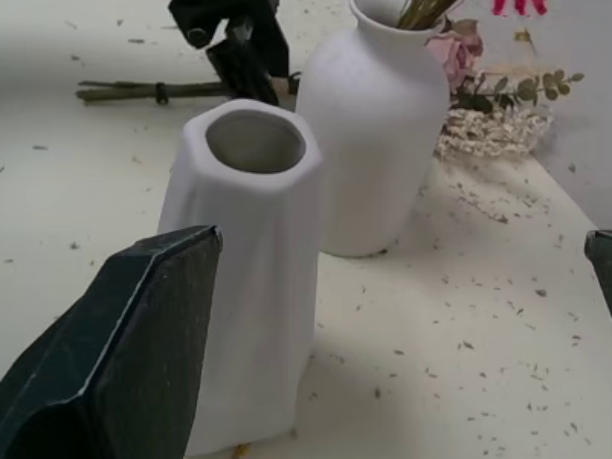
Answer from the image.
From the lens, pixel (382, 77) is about 10.1 inches away.
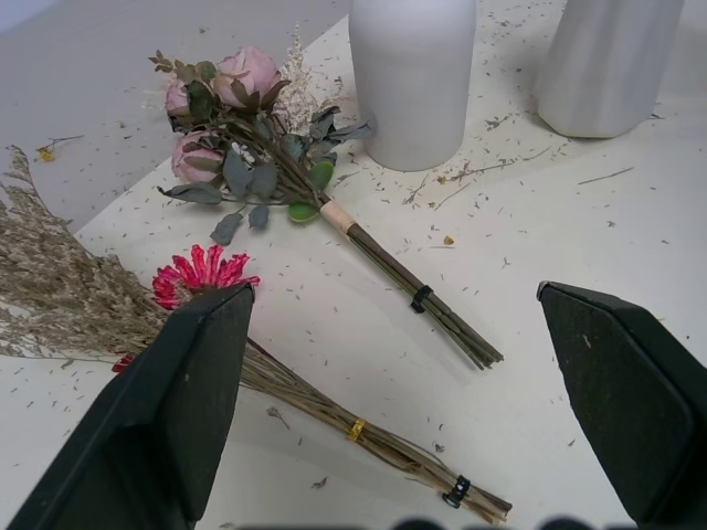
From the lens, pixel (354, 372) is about 8.7 inches away.
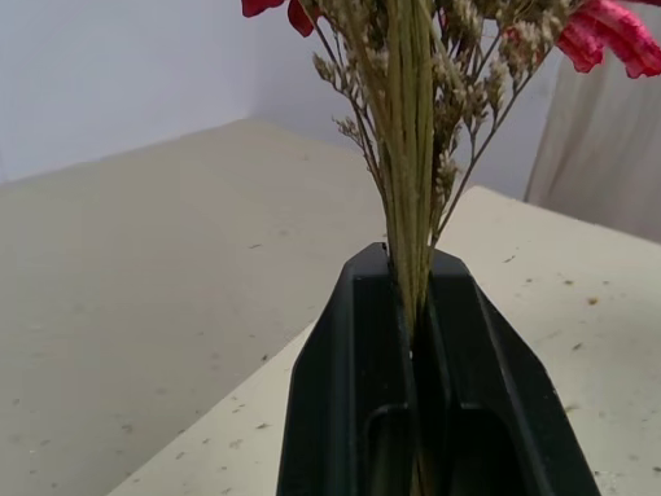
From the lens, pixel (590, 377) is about 13.7 inches away.
